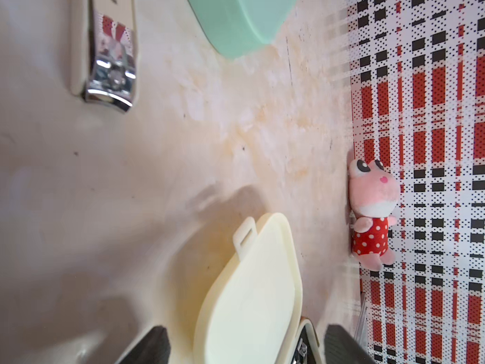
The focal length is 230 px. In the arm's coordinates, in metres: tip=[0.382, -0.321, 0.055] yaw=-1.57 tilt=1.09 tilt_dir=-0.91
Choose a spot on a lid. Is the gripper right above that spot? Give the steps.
Lid: pixel (251, 316)
Spot straight below the gripper: (207, 327)
Offset right in the image ~ 0.043 m
Offset up in the image ~ -0.008 m (measured parallel to the ground, though from here the point appears above the landing spot)
Image right, in the arm's axes = (cos(yaw), sin(yaw)) = (cos(-1.57), sin(-1.57)) = (0.001, -1.000)
Image up, in the arm's axes = (-sin(yaw), cos(yaw)) = (1.000, 0.001)
Move = offset right * image right + offset up * image up = 0.043 * (0.001, -1.000) + (-0.008) * (1.000, 0.001) = (-0.008, -0.043) m
New position = tip + move = (0.382, -0.321) + (-0.008, -0.043) = (0.374, -0.364) m
Length of the move = sqrt((-0.008)**2 + (-0.043)**2) = 0.044 m
Lined up (within 0.02 m)? 0.044 >= 0.02, so no
